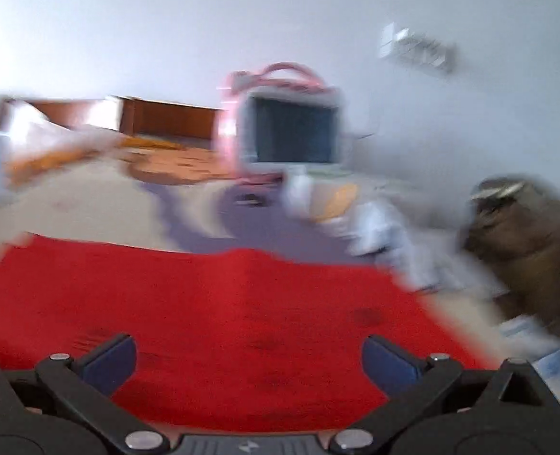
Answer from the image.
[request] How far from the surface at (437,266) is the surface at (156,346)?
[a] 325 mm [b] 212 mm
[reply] a
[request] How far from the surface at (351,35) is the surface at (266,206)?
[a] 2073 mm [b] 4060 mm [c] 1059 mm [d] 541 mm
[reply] d
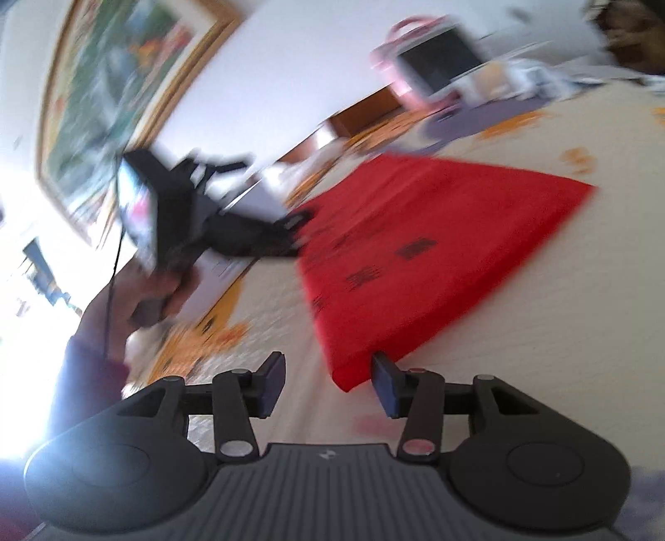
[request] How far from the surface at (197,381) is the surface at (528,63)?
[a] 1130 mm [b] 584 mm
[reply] b
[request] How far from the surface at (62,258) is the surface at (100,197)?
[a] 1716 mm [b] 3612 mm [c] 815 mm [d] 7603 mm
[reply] a
